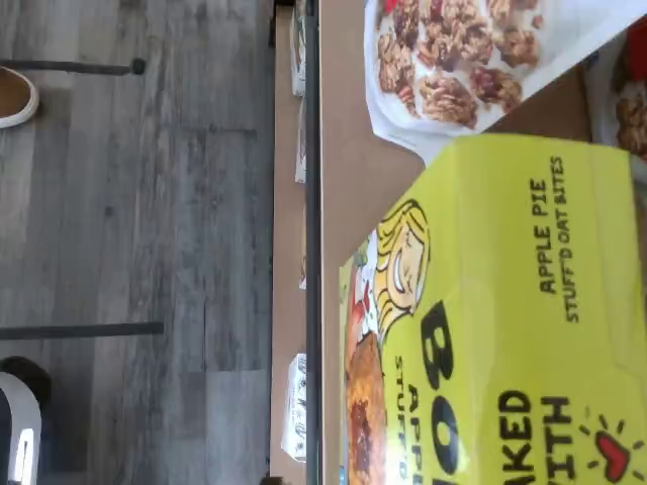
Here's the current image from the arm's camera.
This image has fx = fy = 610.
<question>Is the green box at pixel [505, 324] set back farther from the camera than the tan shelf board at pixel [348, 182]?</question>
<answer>No</answer>
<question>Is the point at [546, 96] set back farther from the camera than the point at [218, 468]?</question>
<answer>No</answer>
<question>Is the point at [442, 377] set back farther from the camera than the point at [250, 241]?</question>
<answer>No</answer>
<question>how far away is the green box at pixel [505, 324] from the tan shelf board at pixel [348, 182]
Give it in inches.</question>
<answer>About 7.2 inches</answer>
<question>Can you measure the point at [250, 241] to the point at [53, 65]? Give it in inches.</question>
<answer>About 18.6 inches</answer>
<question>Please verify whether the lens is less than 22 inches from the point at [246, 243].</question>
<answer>No</answer>
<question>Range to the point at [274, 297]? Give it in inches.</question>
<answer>About 37.8 inches</answer>
